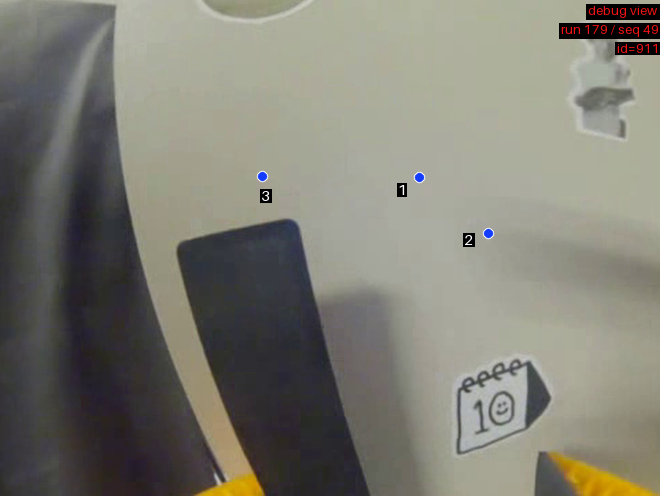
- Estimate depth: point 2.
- 0.119 meters
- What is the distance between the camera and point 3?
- 0.114 meters
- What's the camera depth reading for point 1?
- 0.117 meters
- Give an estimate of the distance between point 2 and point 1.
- 0.026 meters
